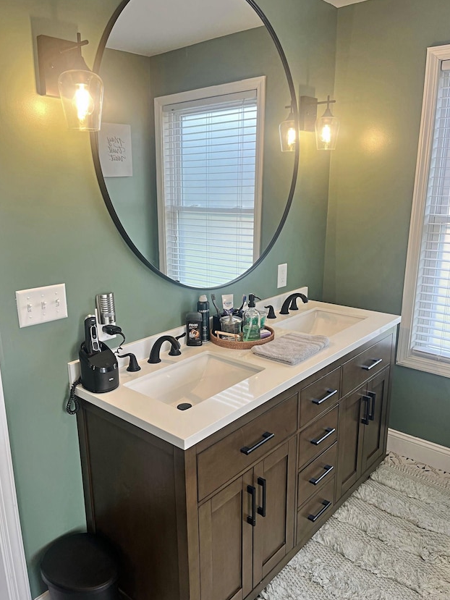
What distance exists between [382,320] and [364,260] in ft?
1.70

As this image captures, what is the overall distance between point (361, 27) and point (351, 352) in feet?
5.69

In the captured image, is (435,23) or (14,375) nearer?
(14,375)

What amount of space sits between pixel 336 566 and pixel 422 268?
1.53 meters

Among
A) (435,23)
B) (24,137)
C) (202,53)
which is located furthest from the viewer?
(435,23)

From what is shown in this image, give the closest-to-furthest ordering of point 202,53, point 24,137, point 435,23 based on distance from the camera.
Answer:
point 24,137
point 202,53
point 435,23

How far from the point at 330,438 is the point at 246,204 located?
1096mm

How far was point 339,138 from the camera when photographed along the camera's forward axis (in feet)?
8.86

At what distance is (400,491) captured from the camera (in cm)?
241

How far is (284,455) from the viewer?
68.3 inches

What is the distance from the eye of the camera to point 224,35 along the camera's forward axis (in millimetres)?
1925

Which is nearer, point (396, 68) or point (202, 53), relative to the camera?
point (202, 53)

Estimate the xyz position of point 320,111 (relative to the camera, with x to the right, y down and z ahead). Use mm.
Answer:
(519, -1029, 2579)

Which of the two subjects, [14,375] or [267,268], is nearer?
[14,375]

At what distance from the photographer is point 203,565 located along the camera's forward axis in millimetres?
1441

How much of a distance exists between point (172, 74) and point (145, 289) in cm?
80

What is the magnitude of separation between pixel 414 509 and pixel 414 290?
1.11 m

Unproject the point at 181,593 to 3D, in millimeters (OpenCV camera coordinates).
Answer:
(-131, 893, 1432)

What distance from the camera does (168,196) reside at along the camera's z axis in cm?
183

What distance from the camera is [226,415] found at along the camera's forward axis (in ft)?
4.63

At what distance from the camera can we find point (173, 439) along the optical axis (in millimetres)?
1307

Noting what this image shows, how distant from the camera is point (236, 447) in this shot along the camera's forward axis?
4.89 ft

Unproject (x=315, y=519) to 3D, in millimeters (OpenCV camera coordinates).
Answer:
(381, 928, 1996)
